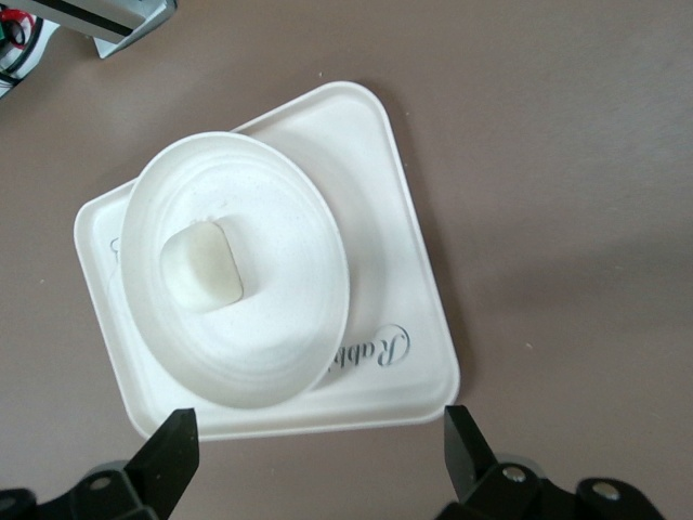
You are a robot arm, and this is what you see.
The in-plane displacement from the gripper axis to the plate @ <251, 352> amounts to 6.3 cm to the left and 2.9 cm down.
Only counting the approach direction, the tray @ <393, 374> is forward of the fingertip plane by 11.3 cm.
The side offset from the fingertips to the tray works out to 4.2 cm to the right.
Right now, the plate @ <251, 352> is 17.3 cm from the gripper tips.
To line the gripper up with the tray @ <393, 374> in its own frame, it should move 4.2 cm to the right and 2.9 cm down.
